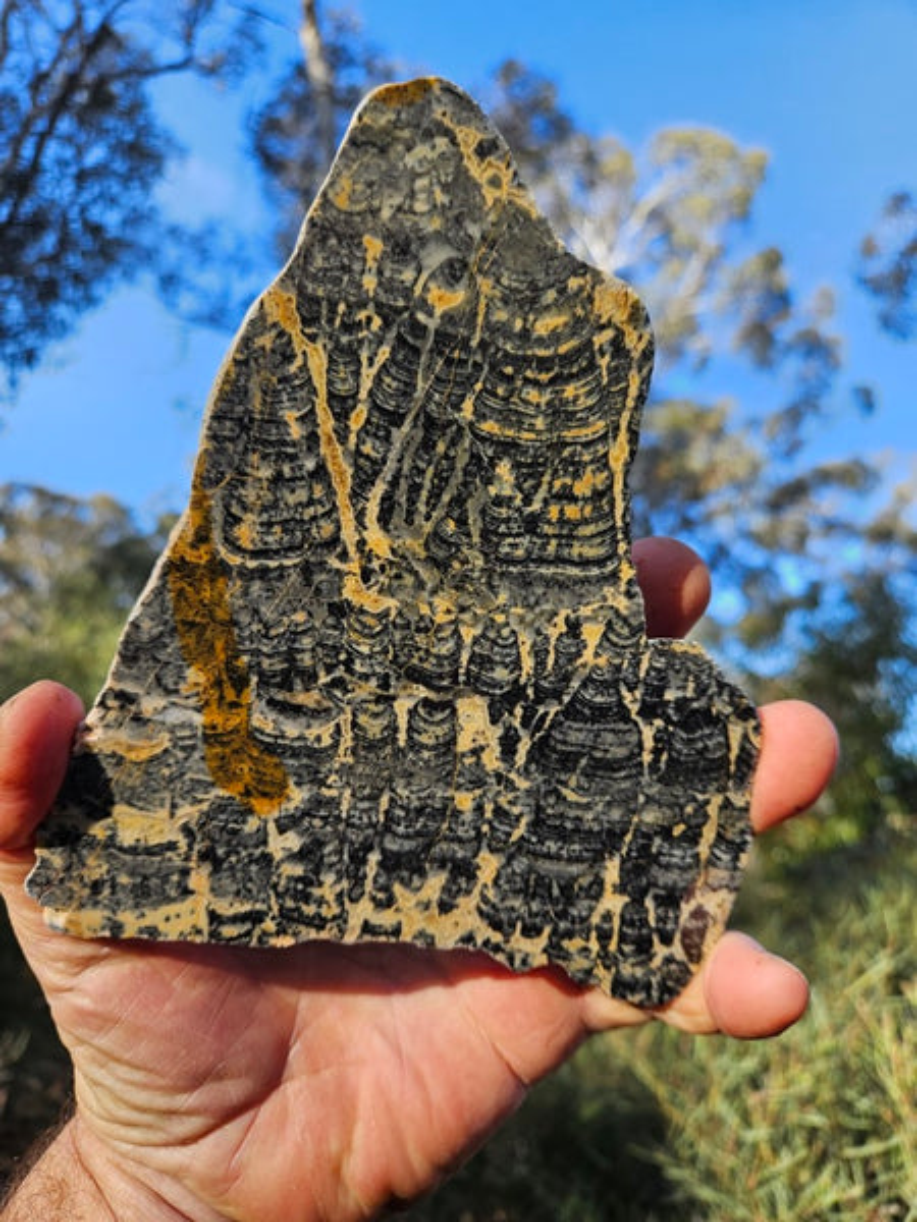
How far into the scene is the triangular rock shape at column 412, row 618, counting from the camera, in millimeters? 249
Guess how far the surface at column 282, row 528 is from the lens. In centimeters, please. 24.3
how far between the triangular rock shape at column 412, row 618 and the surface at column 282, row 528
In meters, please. 0.027
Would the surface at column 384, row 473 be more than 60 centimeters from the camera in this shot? No
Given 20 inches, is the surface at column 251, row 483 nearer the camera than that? Yes
